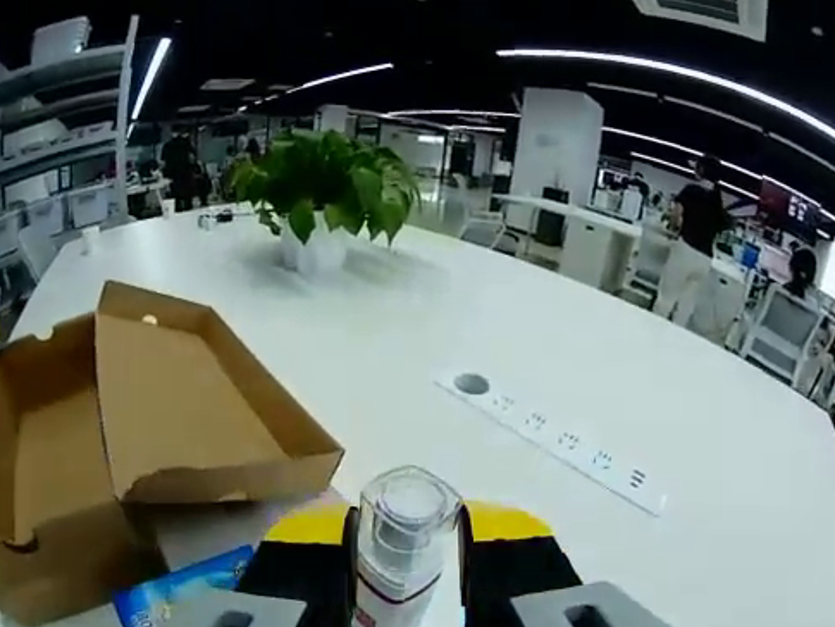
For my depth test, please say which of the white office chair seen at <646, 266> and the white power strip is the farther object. the white office chair
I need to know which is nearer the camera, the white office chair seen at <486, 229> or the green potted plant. the green potted plant
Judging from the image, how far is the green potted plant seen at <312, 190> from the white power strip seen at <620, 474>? 0.601 m
